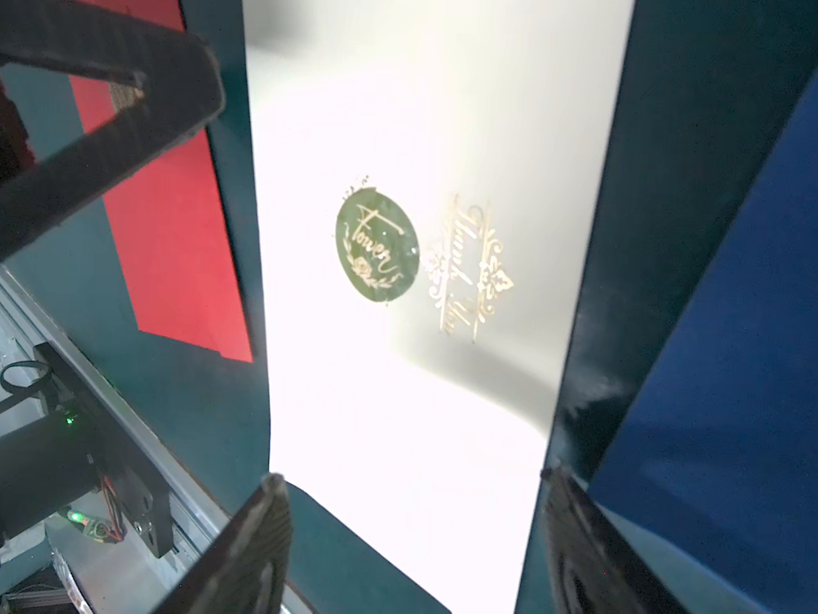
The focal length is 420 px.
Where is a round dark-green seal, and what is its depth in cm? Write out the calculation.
Pixel: (374, 230)
Endpoints: (357, 191), (396, 297)
Apparent size = √((396 - 357)² + (297 - 191)²) = 113 px
Physical size ≈ 3.0 cm
Distance = focal length · physical size / apparent size = 420 · 3.0 / 113 = 11.2 cm
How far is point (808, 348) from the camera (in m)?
0.070
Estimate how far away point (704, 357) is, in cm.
7.9
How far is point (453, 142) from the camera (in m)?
0.097
